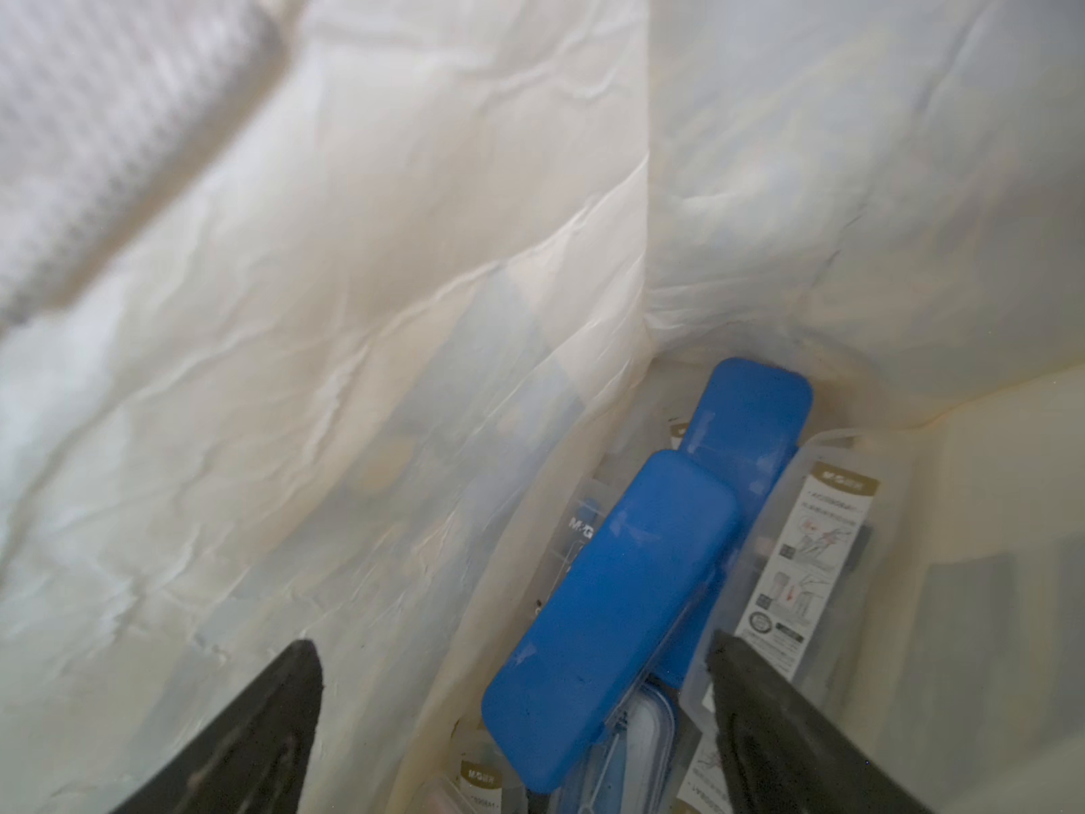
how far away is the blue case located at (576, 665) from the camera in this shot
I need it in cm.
20.6 centimetres
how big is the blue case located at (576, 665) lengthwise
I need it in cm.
15.6 centimetres
